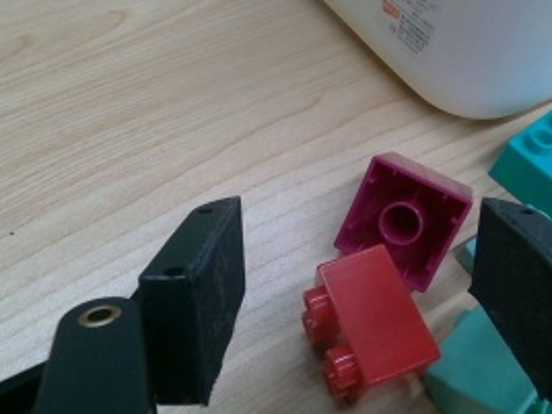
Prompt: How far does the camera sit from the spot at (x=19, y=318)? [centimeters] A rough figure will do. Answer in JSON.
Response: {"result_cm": 14}

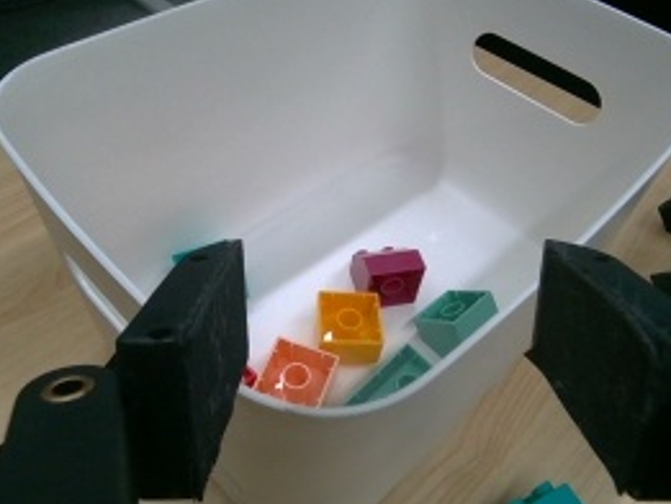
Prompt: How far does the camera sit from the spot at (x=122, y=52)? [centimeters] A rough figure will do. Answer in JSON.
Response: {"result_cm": 22}

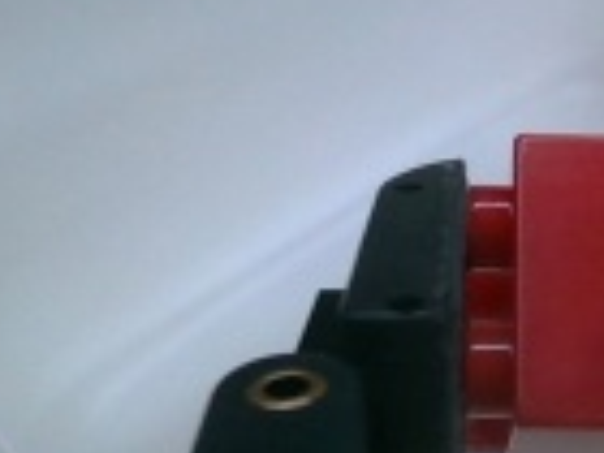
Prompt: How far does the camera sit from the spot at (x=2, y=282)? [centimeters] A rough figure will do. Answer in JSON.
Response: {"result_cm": 23}

